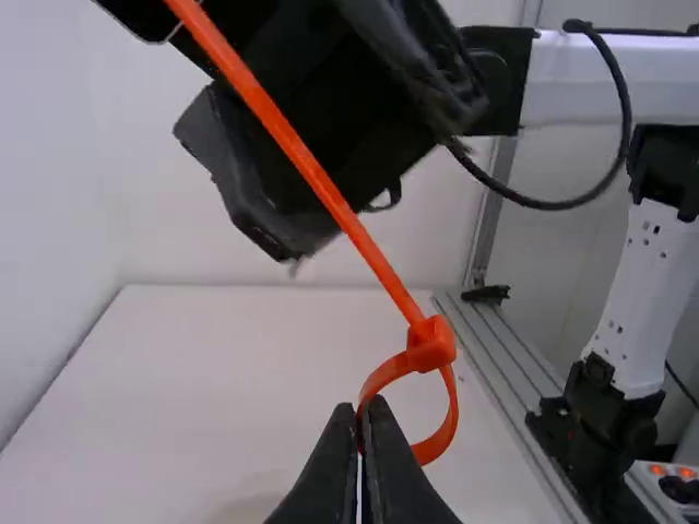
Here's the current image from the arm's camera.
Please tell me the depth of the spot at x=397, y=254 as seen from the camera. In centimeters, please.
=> Maybe 98.1 cm.
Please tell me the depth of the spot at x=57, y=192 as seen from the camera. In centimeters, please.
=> Maybe 66.3 cm.
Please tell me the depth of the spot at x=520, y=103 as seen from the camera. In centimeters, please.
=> Maybe 24.8 cm.
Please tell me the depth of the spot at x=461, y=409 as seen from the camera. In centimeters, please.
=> Maybe 65.6 cm.
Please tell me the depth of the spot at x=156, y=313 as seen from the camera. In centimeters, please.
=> Maybe 82.1 cm.
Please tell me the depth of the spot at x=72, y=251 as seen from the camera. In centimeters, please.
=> Maybe 71.1 cm.
